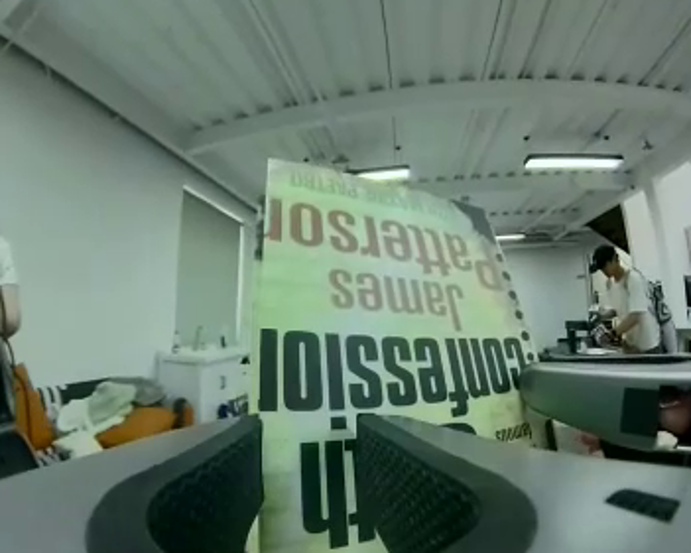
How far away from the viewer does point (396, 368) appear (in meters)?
0.12

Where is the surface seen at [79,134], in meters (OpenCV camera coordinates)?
(-1.866, -1.030, 1.502)

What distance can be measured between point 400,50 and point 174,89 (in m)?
1.71

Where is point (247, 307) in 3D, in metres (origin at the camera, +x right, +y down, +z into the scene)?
(-1.379, 0.453, 4.028)

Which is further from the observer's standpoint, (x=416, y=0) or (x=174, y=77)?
(x=174, y=77)

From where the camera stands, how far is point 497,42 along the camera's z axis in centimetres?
162.4

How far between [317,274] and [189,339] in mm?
3159

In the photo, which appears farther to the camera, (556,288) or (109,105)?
(556,288)

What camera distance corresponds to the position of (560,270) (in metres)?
5.34

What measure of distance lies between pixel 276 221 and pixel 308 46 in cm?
214.8

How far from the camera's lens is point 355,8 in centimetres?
139.6

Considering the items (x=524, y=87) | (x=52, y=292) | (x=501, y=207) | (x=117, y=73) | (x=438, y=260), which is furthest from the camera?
(x=501, y=207)

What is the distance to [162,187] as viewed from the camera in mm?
2429

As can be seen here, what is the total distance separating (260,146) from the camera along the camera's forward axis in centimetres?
283.7

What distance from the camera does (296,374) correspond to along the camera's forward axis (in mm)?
107

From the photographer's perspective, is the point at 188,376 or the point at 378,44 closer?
the point at 378,44

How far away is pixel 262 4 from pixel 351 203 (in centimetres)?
196.5

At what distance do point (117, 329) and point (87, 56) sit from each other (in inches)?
79.41

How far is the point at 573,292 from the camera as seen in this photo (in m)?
5.25

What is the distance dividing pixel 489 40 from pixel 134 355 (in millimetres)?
3481

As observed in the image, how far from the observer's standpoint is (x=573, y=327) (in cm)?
430.0

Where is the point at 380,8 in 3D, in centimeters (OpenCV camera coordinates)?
(25.8, -156.3, 140.4)

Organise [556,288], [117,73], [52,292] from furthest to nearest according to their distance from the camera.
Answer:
[556,288]
[117,73]
[52,292]
